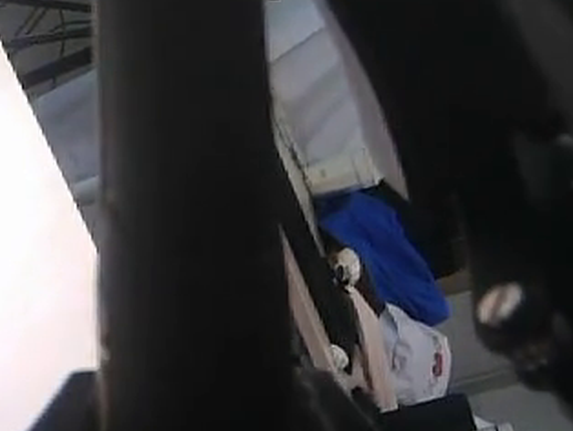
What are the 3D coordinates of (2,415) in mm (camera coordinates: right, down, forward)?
(-154, 109, 481)

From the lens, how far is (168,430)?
0.086m

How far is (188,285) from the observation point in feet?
0.282

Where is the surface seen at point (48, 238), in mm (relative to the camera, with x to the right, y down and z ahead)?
(-165, 16, 611)

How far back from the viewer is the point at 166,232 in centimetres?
8.6

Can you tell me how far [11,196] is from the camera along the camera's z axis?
57.9cm

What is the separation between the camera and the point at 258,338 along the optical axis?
0.289 feet

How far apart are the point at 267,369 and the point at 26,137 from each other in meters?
0.579

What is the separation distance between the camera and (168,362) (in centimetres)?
8.6

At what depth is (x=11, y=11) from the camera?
234.1cm

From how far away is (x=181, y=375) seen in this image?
8.6 centimetres

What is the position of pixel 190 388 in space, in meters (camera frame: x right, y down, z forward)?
(-0.009, 0.017, 0.086)

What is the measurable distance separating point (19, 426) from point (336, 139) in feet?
5.196

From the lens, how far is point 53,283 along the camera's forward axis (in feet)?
1.956
